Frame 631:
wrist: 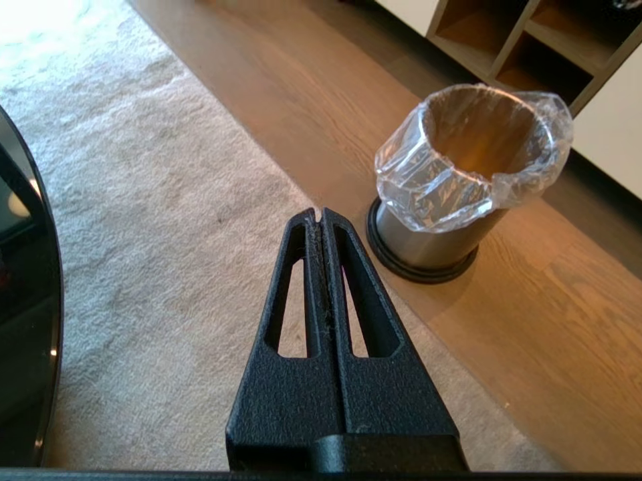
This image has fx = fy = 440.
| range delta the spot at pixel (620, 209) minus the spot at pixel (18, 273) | 68 cm |
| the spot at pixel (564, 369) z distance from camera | 82 cm |
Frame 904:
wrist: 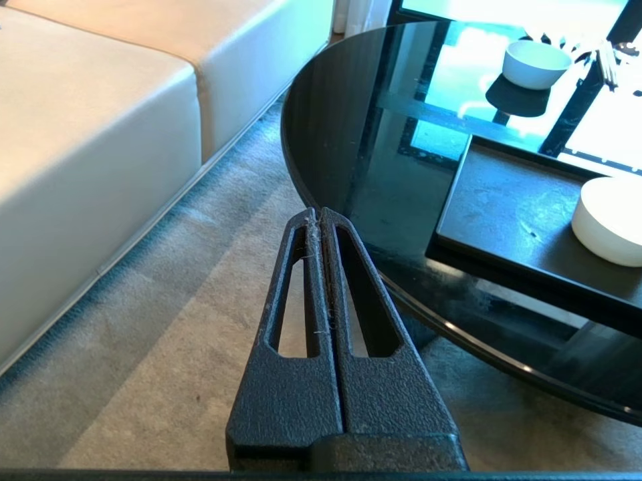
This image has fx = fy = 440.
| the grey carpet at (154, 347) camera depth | 86 cm |
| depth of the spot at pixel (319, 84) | 77 cm |
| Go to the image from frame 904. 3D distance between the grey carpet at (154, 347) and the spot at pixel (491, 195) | 68 cm |
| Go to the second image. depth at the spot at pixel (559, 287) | 49 cm |
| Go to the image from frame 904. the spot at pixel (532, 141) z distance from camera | 72 cm |
